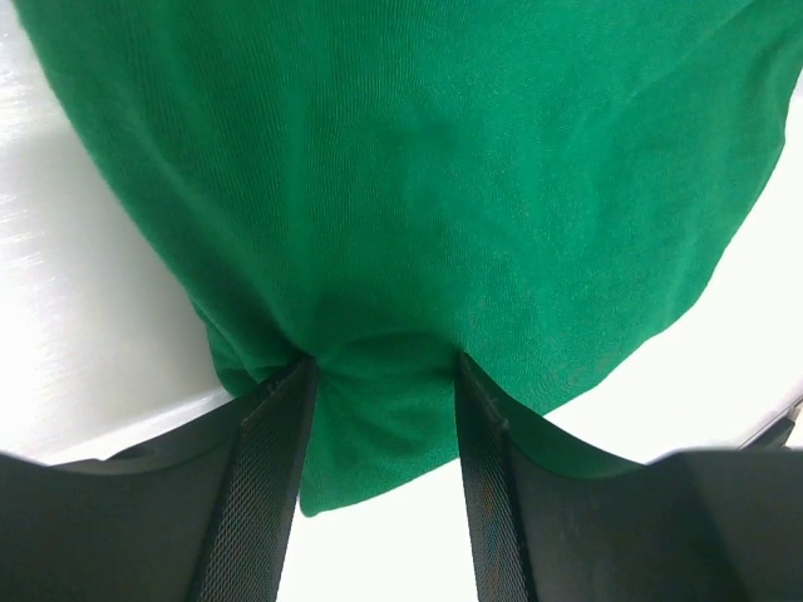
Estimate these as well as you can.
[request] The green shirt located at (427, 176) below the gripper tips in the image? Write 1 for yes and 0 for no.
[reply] 0
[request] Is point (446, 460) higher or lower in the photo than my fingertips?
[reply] lower
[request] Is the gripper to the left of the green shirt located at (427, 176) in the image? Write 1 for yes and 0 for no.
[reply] 1
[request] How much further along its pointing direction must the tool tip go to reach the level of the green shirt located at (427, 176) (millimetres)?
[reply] roughly 19 millimetres
